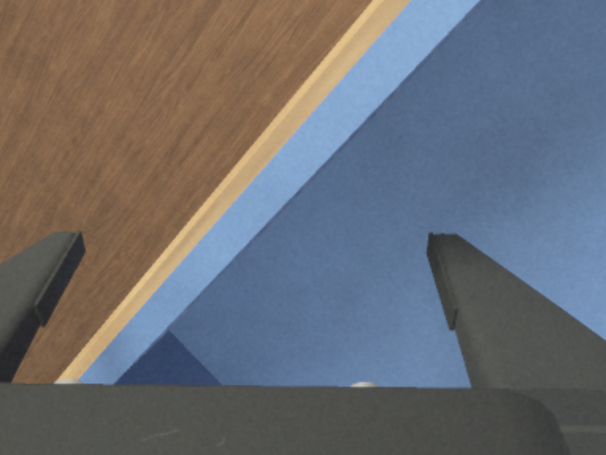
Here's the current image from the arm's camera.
1. Determine the lateral and vertical displacement of the end effector required to align it with the point at (168, 260) in the end effector's frame. In metres, please.
Left: 0.028m, down: 0.032m
2. How big is the sideways gap from the hand to the point at (481, 56), and which way? In metres, please.
Right: 0.043m
3. how far left or right do the fingers have to go to be in line with the point at (368, 181)
In metres, please.
Right: 0.024m
4. Along the approach vector, what's the offset from the TCP to the point at (368, 181)? In metres, please.
Around 0.014m
